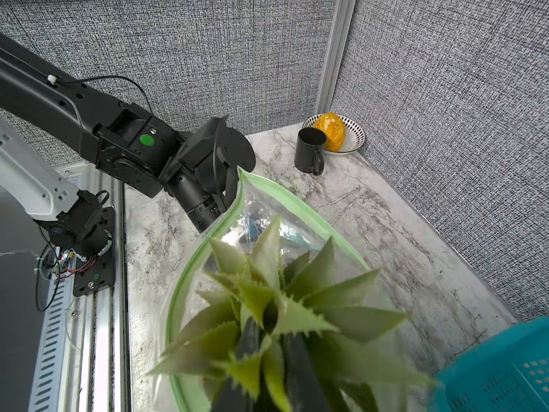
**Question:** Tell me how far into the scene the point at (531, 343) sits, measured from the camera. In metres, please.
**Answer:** 0.391 metres

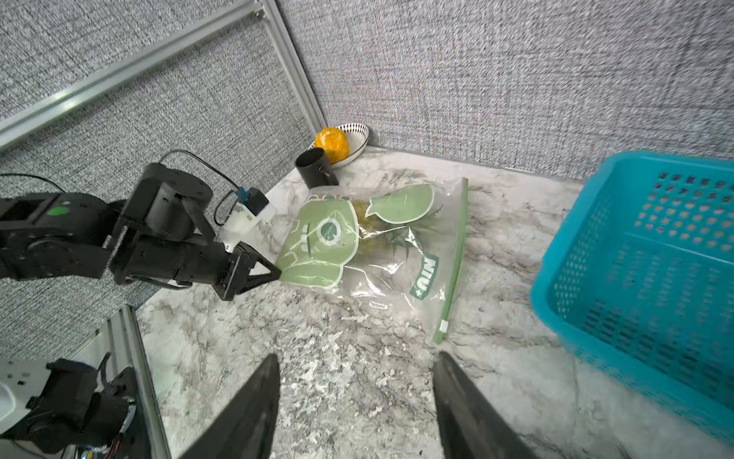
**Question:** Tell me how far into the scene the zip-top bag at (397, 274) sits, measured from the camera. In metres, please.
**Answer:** 0.408 metres

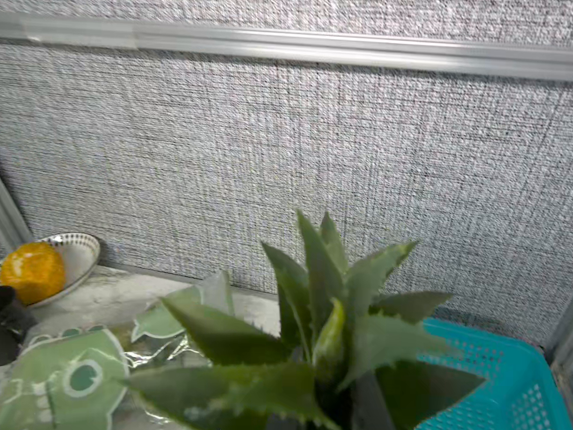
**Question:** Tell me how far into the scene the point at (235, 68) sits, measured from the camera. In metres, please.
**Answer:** 0.484 metres

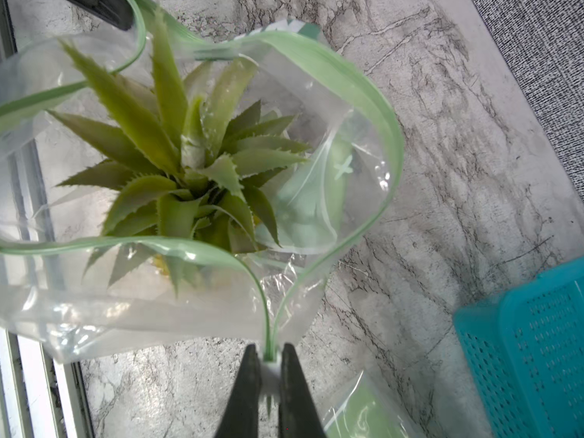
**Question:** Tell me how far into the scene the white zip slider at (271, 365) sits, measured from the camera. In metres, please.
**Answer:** 0.081 metres

